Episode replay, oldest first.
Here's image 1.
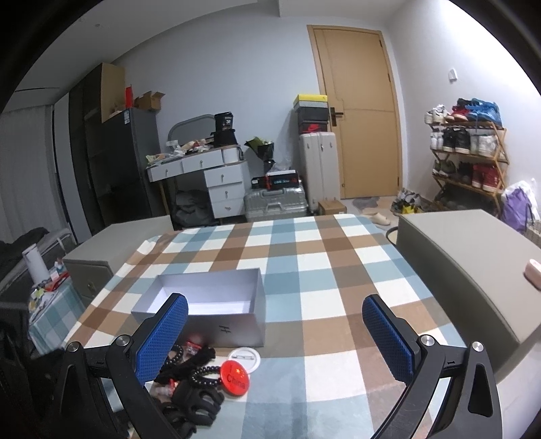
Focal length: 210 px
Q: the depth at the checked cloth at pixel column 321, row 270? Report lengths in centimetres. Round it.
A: 38 centimeters
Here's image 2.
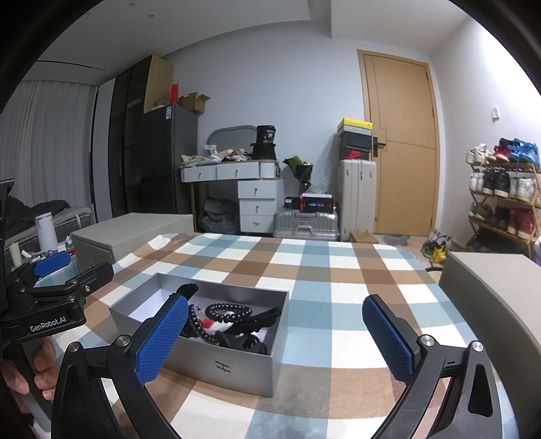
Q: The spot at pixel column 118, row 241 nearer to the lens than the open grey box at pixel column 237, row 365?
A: no
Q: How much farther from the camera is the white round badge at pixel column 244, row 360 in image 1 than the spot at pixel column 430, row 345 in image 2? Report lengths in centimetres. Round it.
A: 16 centimeters
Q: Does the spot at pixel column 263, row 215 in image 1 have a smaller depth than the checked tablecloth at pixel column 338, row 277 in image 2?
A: no
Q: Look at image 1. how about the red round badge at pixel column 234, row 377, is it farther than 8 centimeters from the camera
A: yes
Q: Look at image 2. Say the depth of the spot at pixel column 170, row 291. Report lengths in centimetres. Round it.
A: 25 centimeters
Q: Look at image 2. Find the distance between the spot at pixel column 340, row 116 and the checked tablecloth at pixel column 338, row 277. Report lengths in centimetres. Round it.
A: 196 centimeters
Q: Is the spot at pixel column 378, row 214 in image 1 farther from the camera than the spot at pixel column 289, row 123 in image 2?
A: no
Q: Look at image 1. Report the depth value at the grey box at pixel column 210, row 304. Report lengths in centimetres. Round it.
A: 32 centimeters
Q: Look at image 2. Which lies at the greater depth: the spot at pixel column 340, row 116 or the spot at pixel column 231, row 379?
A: the spot at pixel column 340, row 116
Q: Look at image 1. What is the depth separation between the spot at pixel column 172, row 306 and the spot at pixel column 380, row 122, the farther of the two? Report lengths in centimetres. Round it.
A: 174 centimeters
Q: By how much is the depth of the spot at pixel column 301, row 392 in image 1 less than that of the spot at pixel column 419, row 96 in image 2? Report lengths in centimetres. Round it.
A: 132 centimeters
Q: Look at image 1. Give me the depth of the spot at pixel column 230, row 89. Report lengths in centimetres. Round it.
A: 174 centimeters
